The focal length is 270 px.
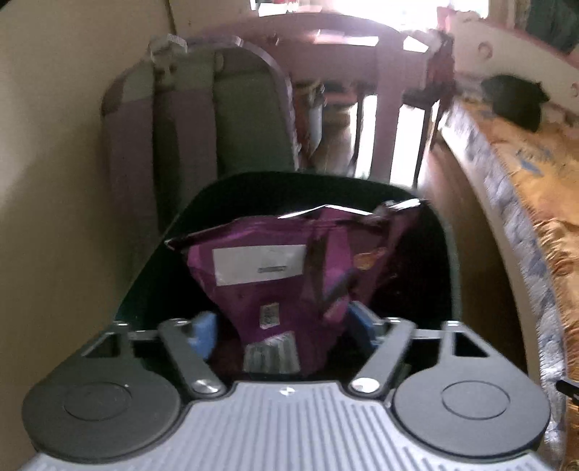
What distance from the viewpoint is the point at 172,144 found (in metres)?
0.29

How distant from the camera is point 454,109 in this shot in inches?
42.54

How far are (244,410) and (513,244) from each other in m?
0.91

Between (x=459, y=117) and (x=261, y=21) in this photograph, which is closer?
(x=261, y=21)

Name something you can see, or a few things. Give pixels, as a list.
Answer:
- purple snack bag (282, 275)

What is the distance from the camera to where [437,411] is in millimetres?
47

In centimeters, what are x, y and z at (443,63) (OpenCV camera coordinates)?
(78.5, -93.0, 102.4)

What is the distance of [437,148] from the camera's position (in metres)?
1.43

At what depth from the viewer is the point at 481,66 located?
1065mm

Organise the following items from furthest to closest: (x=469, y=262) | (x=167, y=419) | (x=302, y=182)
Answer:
(x=469, y=262)
(x=302, y=182)
(x=167, y=419)

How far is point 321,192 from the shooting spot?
238 millimetres

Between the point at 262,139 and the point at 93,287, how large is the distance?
0.37 m

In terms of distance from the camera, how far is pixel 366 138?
5.004 feet

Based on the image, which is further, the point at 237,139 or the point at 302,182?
the point at 237,139

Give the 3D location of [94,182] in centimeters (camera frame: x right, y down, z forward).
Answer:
(-32.5, -9.9, 35.3)

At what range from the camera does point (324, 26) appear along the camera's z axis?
0.39 meters

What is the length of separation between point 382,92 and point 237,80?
0.35 metres

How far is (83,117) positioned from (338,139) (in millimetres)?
1419
